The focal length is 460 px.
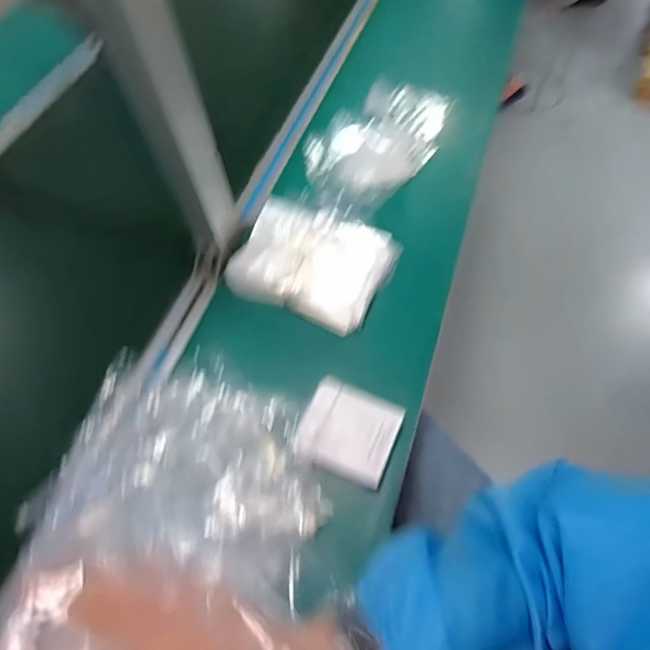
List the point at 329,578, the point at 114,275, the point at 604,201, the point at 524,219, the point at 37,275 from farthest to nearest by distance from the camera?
the point at 524,219 → the point at 604,201 → the point at 114,275 → the point at 37,275 → the point at 329,578

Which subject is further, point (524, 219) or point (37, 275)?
point (524, 219)

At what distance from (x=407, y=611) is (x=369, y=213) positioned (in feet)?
1.609

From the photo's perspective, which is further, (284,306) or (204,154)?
(284,306)

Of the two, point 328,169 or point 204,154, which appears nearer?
point 204,154

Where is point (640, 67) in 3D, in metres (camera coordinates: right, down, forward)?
(1.512, -1.234, 2.043)

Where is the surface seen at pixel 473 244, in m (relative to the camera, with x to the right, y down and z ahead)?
(0.872, -0.478, 2.633)

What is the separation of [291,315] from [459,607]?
14.79 inches

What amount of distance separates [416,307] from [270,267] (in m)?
0.195

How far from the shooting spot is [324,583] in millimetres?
467

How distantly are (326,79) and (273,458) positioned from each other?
0.684 meters

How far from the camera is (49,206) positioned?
0.844m

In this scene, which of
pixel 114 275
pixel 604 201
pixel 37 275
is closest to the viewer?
pixel 37 275

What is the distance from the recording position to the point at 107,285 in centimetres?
94.9

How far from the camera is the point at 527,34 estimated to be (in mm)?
1696

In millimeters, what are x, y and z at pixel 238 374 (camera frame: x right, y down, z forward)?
(-103, 58, 571)

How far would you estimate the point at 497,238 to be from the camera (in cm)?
257.6

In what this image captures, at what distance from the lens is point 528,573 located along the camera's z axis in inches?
13.99

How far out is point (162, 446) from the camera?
0.498m

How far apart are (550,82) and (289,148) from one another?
5.604ft

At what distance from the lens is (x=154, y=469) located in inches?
19.10

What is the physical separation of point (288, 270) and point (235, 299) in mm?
87

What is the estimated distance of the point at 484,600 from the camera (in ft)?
1.131
